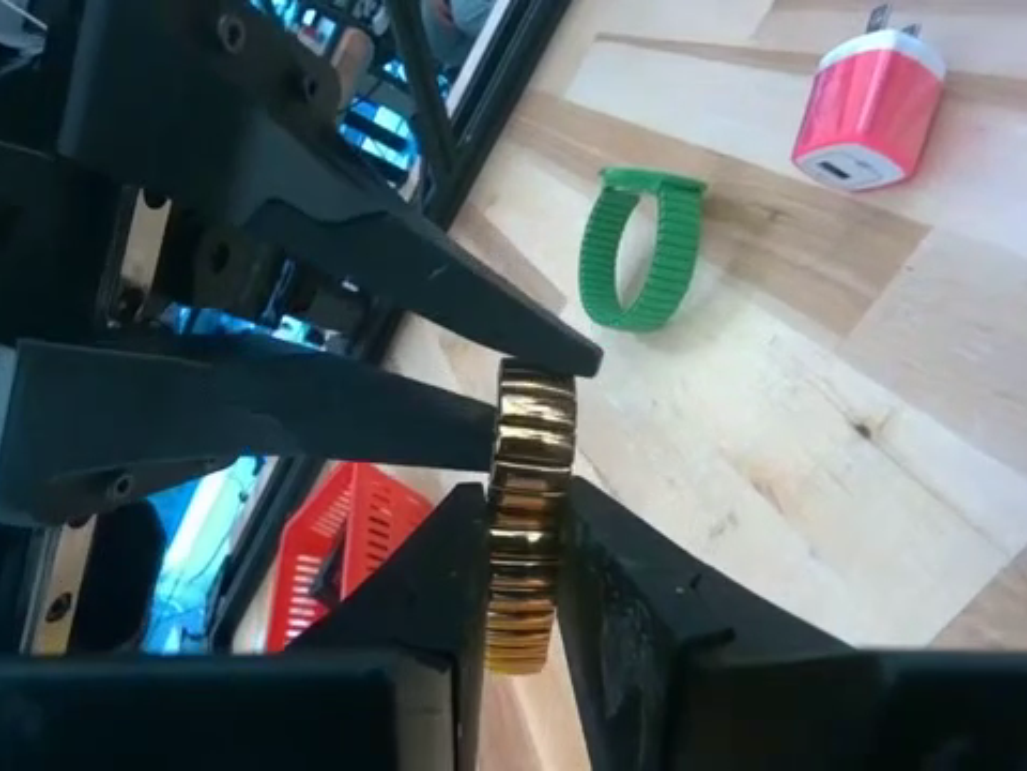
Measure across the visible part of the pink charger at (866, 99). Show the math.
Physical span ≈ 3.4 cm
Opposite edges: (816, 82), (931, 121)
Span in the image = √((931 - 816)² + (121 - 82)²) = 121 px
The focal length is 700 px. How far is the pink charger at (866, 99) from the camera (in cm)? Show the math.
Depth = focal length · physical span / span in the image = 700 · 3.4 / 121 = 19.7 cm
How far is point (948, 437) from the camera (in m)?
0.17
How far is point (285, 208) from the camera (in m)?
0.10
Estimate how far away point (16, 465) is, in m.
0.10
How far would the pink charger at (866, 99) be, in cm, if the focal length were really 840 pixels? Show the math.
Depth = focal length · physical span / span in the image = 840 · 3.4 / 121 = 23.6 cm
